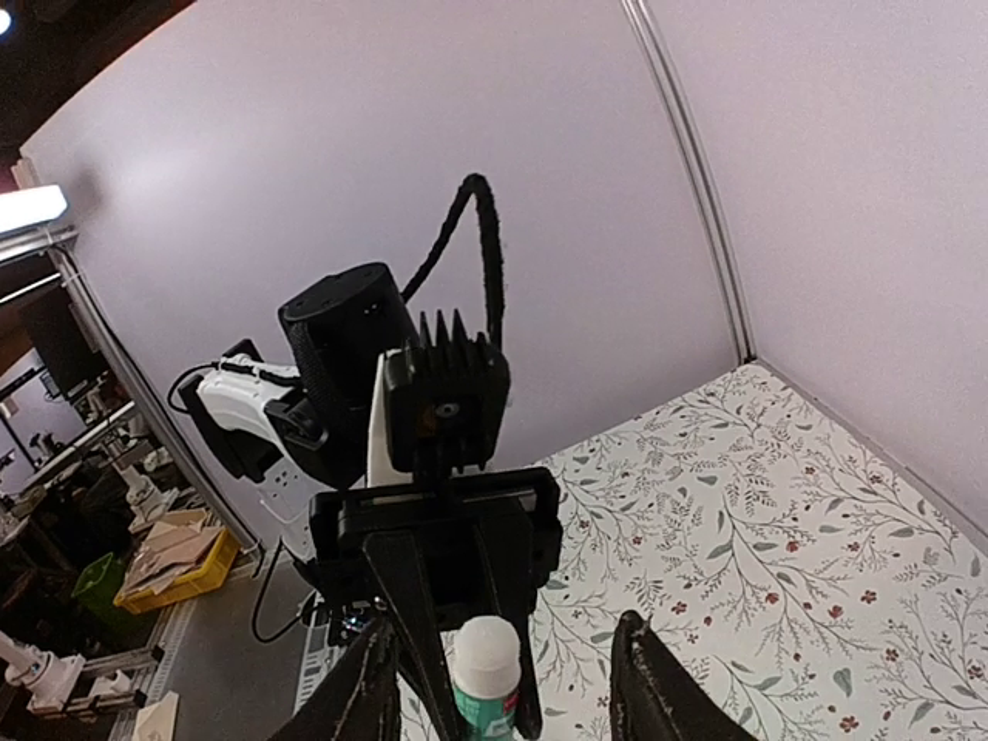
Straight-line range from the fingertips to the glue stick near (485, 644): 3.9 cm.
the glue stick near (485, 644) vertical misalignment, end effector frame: Down 3.3 cm.
